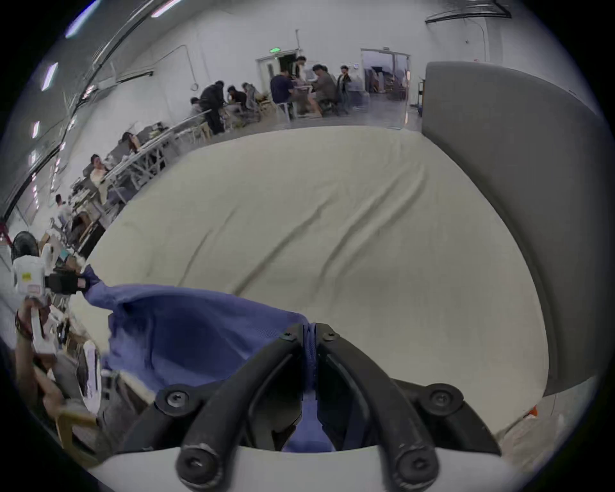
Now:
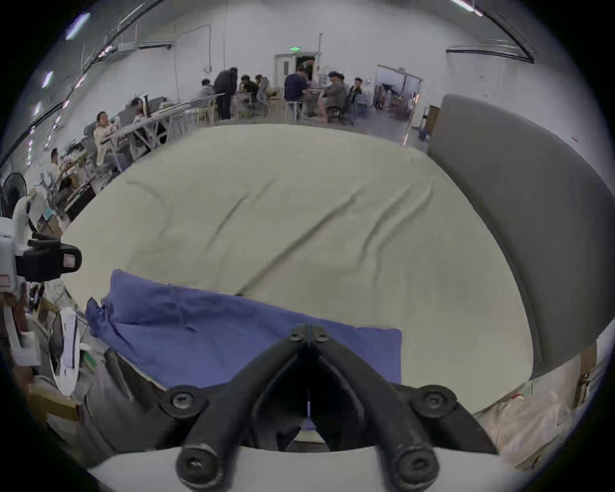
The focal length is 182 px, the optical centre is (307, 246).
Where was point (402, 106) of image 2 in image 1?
[397, 85]
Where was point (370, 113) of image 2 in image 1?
[364, 98]
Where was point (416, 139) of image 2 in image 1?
[416, 117]
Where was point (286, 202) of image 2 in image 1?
[249, 228]
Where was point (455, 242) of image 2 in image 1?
[450, 241]
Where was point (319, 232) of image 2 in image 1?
[275, 259]
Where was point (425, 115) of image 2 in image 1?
[420, 91]
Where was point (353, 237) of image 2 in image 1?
[312, 260]
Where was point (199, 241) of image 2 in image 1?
[175, 280]
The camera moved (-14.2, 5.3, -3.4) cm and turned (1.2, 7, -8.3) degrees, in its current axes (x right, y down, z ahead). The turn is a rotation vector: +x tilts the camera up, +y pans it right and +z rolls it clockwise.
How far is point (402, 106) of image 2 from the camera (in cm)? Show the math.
In image 1: (397, 85)
Lens distortion: too large to triangulate
Estimated depth ≈ 480.8 cm
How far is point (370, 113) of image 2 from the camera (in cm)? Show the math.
In image 1: (364, 98)
Lens distortion: too large to triangulate
Estimated depth ≈ 444.8 cm
